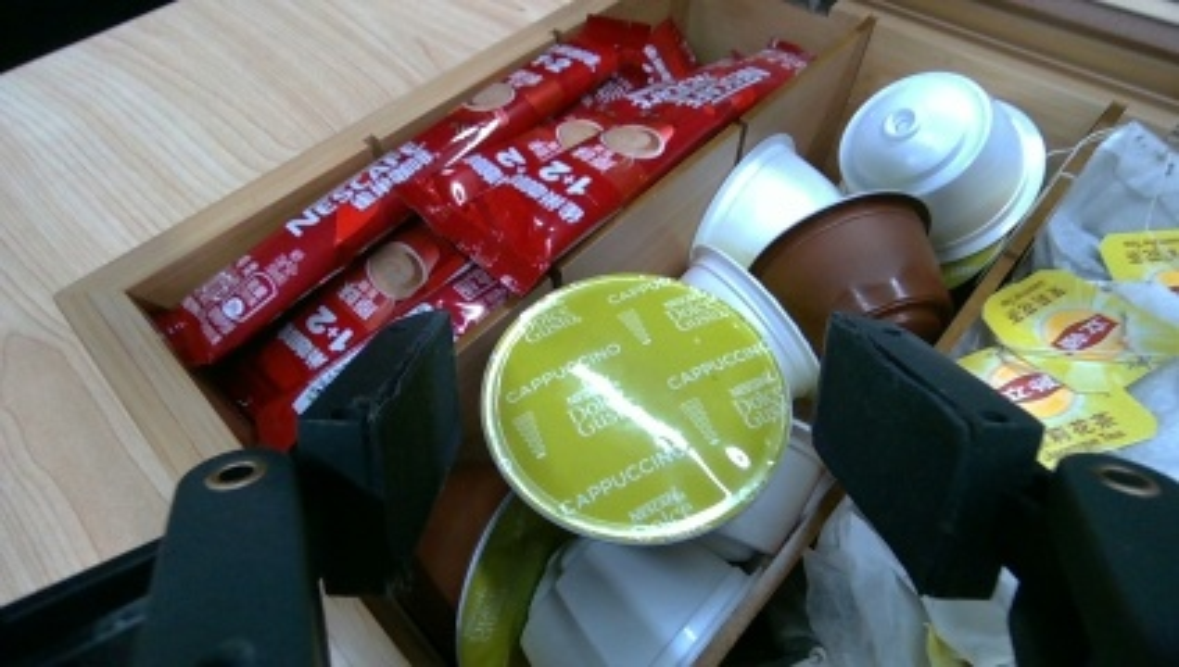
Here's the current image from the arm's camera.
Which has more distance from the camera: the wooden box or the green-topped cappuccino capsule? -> the wooden box
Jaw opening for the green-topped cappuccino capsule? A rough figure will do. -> roughly 0.05 m
